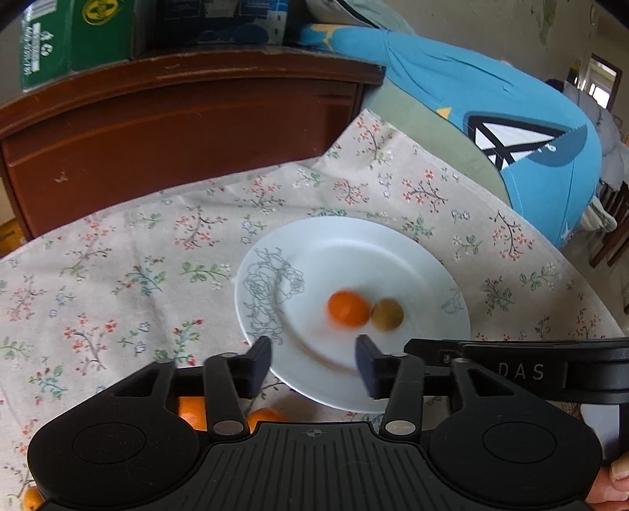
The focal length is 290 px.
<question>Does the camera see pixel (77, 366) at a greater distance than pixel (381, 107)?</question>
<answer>no</answer>
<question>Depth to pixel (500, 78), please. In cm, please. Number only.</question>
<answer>20.8</answer>
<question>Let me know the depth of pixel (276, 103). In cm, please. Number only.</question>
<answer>29.7</answer>
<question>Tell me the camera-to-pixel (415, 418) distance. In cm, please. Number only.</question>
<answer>6.4</answer>
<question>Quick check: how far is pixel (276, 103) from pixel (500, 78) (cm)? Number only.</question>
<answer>25.2</answer>
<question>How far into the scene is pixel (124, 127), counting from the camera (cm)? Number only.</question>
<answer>21.3</answer>
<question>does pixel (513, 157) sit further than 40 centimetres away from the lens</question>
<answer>no</answer>
